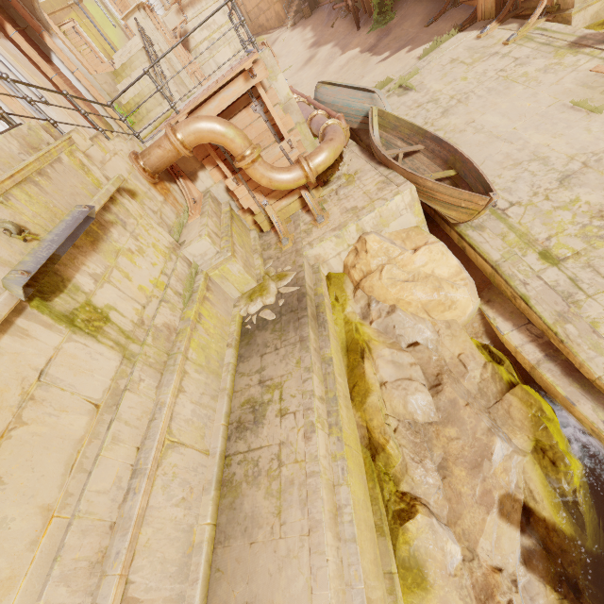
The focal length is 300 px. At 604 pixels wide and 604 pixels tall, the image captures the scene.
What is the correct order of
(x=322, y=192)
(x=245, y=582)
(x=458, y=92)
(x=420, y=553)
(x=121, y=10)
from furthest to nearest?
(x=121, y=10) → (x=458, y=92) → (x=322, y=192) → (x=420, y=553) → (x=245, y=582)

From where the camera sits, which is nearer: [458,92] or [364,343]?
[364,343]

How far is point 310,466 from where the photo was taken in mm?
3883

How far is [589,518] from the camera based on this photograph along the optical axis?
449cm

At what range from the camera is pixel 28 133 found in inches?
171

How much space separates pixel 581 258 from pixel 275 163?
21.9ft

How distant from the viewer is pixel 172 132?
6145 mm

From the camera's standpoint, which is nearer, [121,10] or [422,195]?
[422,195]

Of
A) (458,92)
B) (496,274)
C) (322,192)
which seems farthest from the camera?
(458,92)

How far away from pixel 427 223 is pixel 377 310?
3.20m

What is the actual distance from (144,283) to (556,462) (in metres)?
7.20

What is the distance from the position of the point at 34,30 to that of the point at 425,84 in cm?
1257

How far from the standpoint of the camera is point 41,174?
13.6ft

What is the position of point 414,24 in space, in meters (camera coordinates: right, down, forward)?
(4.77, -11.75, 12.77)

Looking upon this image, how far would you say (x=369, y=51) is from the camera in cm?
1388

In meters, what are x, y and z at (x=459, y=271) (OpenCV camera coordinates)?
(3.30, -0.64, 6.34)

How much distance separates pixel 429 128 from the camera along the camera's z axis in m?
9.11

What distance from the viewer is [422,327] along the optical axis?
244 inches

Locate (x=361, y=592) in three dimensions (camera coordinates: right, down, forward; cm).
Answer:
(64, 310, 323)

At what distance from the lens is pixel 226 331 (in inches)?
244

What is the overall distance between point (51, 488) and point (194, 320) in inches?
115

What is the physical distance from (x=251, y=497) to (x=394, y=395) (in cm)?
275
